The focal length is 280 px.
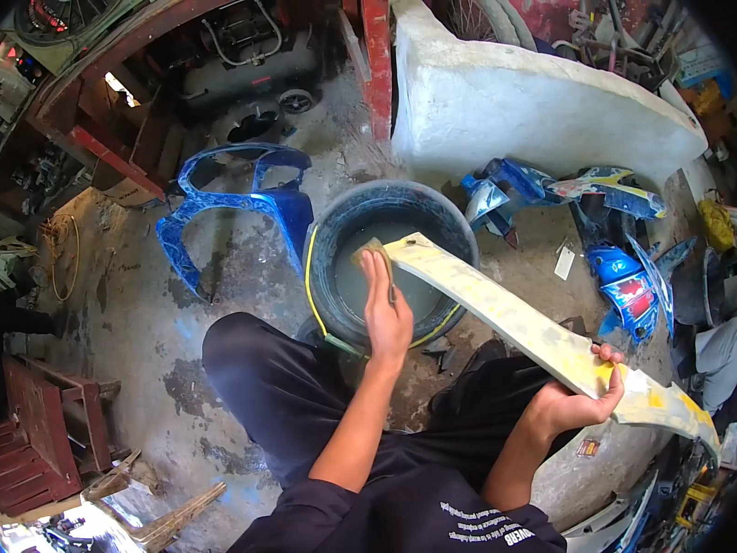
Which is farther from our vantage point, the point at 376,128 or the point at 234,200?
the point at 376,128

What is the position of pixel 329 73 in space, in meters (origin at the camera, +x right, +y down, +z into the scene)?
(-0.137, -0.810, 0.909)

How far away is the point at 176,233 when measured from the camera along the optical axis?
59.3cm

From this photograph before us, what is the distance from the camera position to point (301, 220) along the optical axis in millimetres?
627

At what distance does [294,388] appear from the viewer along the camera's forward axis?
33.2cm

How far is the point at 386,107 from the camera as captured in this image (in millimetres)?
635

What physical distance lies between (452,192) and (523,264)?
11.71 inches

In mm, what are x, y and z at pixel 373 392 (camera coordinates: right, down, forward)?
(9, 163, 377)

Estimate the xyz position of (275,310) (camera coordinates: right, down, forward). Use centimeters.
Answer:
(-26.5, 9.6, 77.5)

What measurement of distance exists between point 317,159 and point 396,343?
70.0 cm

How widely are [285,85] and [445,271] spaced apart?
0.83m

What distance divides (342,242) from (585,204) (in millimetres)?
807

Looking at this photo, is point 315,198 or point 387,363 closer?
point 387,363

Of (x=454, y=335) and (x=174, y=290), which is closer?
(x=454, y=335)

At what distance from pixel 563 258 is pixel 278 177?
932 millimetres

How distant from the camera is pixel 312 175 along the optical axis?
854 millimetres

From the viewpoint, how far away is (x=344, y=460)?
1.105 ft

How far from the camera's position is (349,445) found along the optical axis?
34.4cm

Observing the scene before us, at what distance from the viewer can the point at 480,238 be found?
0.77 metres

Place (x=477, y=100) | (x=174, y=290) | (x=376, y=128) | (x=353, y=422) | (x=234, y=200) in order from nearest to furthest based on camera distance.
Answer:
1. (x=353, y=422)
2. (x=477, y=100)
3. (x=234, y=200)
4. (x=376, y=128)
5. (x=174, y=290)

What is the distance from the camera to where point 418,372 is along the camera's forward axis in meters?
0.72

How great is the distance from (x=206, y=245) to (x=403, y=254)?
706mm

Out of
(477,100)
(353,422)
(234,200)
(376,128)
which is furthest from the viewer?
(376,128)
